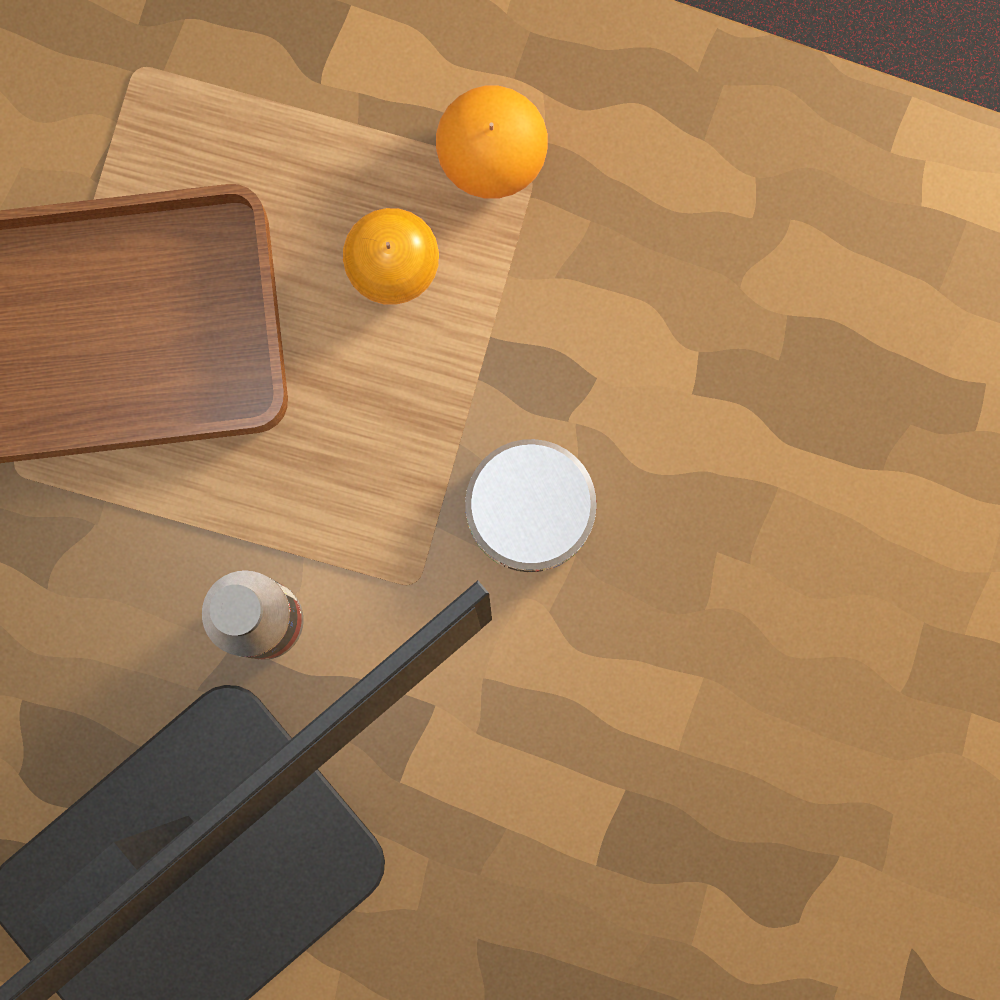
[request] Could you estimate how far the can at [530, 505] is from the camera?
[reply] about 1.39 metres
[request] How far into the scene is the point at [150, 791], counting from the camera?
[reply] about 1.40 metres
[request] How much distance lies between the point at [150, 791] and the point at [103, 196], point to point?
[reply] about 0.40 metres
